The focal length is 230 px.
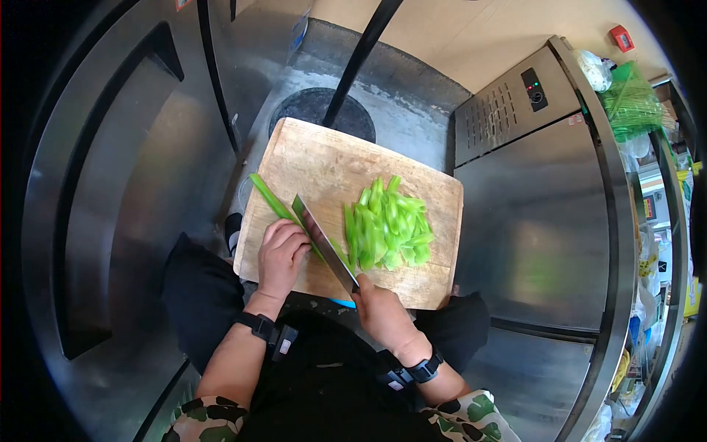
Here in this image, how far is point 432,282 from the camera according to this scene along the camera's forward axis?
19.95 inches

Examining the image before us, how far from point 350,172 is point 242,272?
0.946 ft

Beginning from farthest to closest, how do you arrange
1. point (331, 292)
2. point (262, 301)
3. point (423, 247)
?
point (423, 247) > point (331, 292) > point (262, 301)

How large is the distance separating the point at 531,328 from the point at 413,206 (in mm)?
440

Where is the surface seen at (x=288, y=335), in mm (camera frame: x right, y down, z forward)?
(-122, 179, 329)

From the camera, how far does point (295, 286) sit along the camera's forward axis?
0.402 metres

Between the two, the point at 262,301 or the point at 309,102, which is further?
the point at 309,102

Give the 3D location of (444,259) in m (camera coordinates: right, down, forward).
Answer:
(0.198, 0.081, 0.522)

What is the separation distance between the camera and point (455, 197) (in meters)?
0.555

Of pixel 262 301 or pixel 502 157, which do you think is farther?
pixel 502 157

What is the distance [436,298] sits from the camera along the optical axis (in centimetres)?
50.6

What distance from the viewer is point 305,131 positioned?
43.3 centimetres

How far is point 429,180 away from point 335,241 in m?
0.275

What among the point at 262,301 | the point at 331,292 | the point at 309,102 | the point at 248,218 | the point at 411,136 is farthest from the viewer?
the point at 411,136

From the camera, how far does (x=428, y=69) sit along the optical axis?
2.586 feet

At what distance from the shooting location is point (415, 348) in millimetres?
270

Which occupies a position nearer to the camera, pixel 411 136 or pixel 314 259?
pixel 314 259

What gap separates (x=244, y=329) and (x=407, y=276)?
345mm

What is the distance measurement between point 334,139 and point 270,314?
36.0 cm

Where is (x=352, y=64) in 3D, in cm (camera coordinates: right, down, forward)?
(-2.6, -41.1, 46.7)

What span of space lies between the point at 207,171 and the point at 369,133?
662 millimetres

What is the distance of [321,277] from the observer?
16.38 inches

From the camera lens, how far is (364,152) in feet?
1.554
